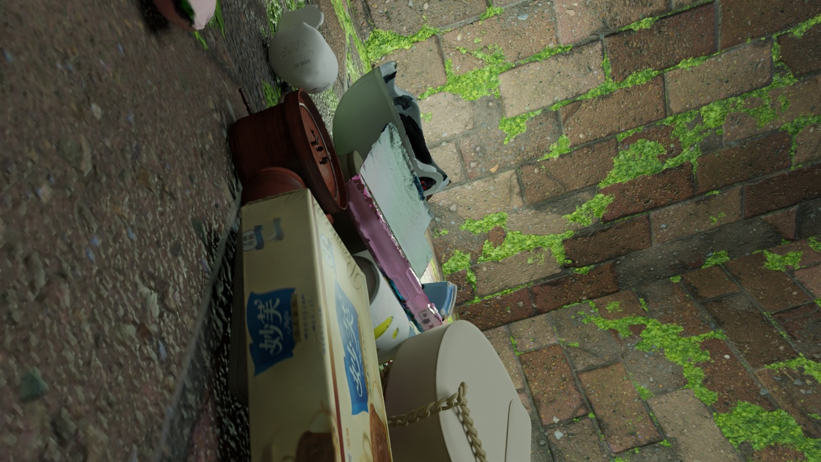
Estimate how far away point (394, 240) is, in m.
0.658
